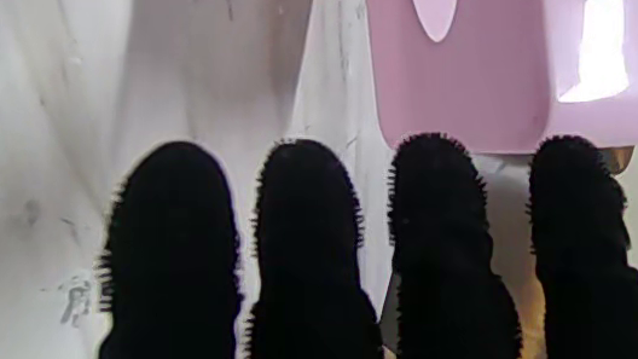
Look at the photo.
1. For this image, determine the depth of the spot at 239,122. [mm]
296 mm
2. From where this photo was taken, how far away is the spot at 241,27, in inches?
10.8 in
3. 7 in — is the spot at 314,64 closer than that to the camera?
no
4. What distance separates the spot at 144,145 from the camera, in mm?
243 mm
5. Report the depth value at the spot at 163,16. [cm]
23.2 cm
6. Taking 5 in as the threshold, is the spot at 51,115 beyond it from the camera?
yes
